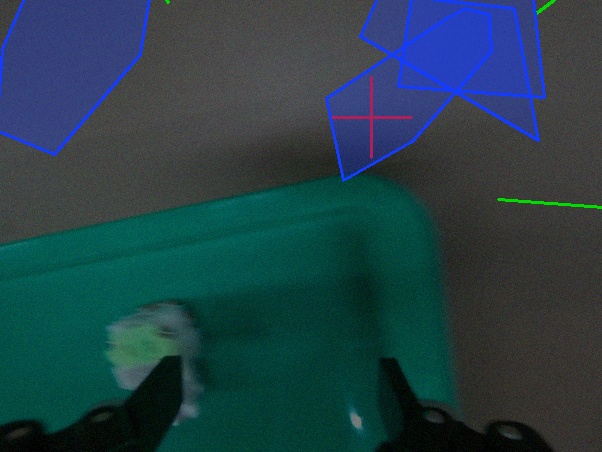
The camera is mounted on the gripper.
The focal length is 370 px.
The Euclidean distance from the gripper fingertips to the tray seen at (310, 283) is 2.1 inches.
